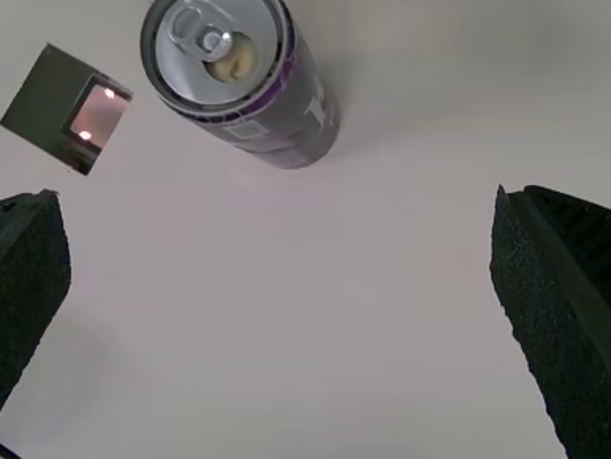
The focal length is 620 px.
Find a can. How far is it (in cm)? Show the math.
Pixel: (225, 56)
Endpoints: (173, 110), (303, 39)
Span in the image = √((303 − 173)² + (110 − 39)²) = 148 px
True span ≈ 5.4 cm
Depth = focal length × true span / span in the image = 620 × 5.4 / 148 = 22.6 cm
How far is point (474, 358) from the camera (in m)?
0.340
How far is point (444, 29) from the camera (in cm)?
36.5
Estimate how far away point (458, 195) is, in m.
0.352
